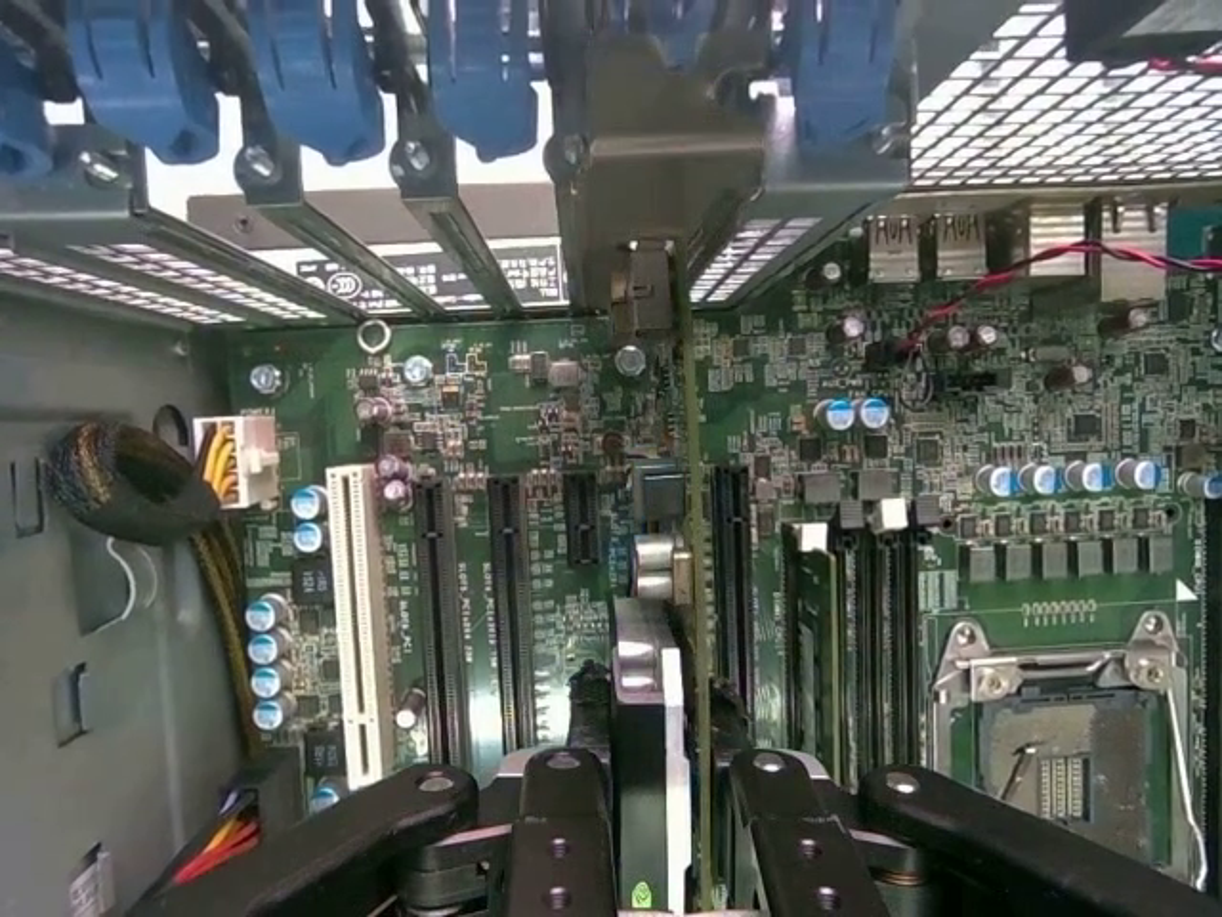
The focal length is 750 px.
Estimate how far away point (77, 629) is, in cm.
15.2
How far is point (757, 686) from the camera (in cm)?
21.2
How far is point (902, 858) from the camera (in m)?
0.094
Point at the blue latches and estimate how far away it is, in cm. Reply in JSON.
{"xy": [308, 75], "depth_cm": 8.3}
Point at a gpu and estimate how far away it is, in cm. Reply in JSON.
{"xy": [653, 686], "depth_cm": 12.7}
